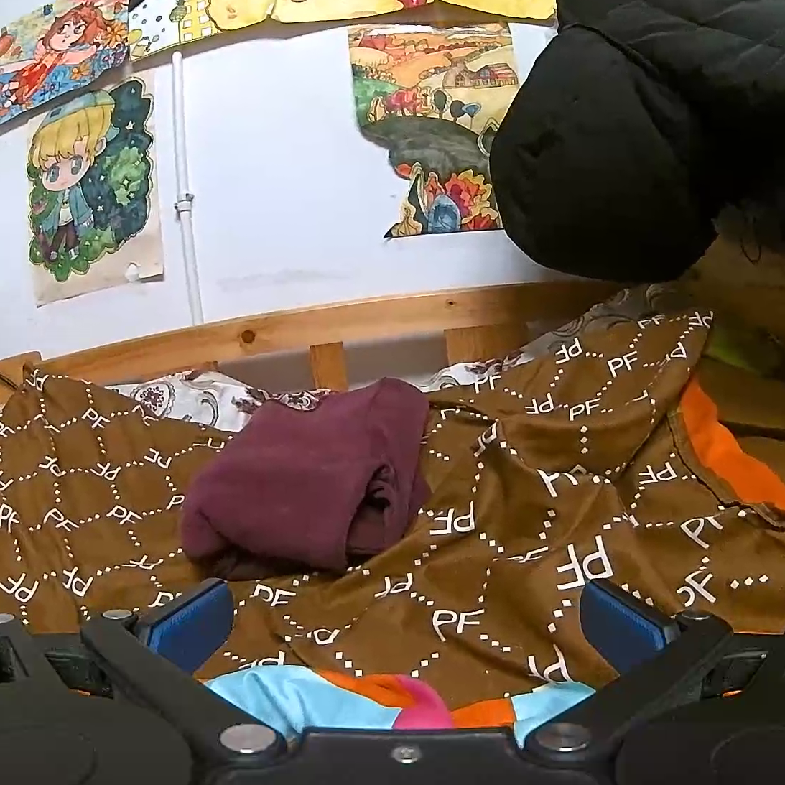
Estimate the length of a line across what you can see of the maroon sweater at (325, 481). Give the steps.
Real size ≈ 19.8 cm
Endpoints: (181, 510), (418, 464)
Size in pixels = √((418 − 181)² + (510 − 464)²) = 241 px
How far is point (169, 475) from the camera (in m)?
0.565
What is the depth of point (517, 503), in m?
0.361
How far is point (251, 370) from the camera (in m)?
0.741
